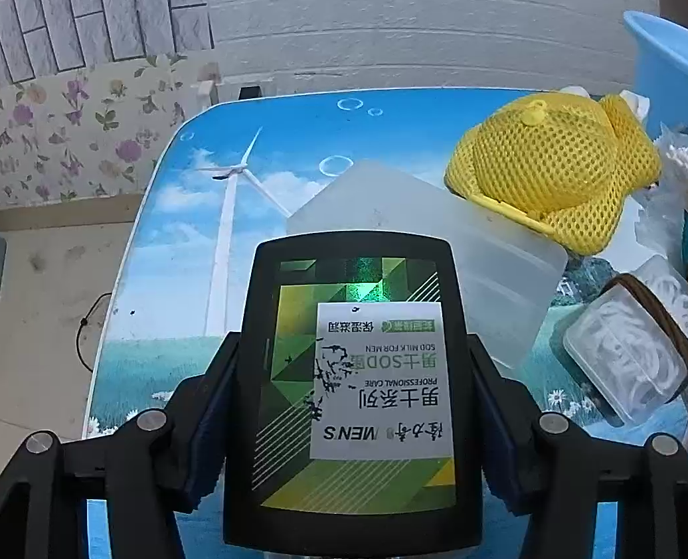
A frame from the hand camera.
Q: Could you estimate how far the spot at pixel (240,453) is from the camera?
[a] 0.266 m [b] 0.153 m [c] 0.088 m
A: [c] 0.088 m
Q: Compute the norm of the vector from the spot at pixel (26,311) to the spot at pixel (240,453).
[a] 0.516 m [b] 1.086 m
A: [b] 1.086 m
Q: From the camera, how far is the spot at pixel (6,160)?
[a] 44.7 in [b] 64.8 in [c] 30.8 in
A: [c] 30.8 in
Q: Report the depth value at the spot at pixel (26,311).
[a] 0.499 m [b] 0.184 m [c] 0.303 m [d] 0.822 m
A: [d] 0.822 m
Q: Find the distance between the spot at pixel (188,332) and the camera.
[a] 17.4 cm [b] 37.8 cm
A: [a] 17.4 cm
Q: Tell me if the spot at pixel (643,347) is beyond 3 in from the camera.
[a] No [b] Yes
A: [b] Yes
